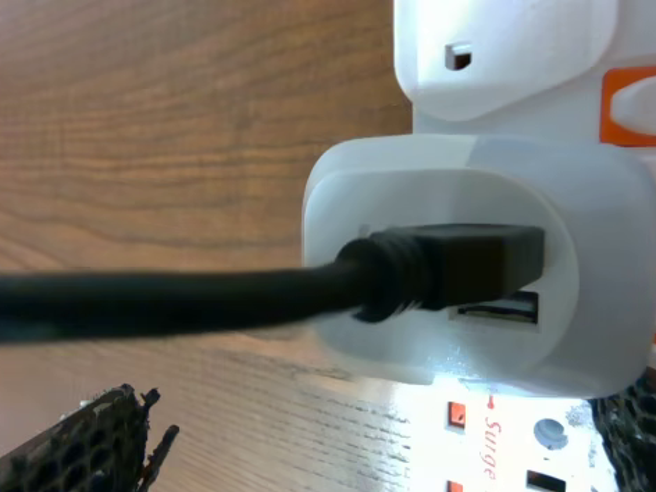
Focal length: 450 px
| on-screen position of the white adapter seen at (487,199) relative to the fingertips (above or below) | above |
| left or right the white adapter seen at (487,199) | right |
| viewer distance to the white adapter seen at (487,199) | 7.2 cm |
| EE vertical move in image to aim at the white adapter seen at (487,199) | up |
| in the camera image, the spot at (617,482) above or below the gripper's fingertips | below |
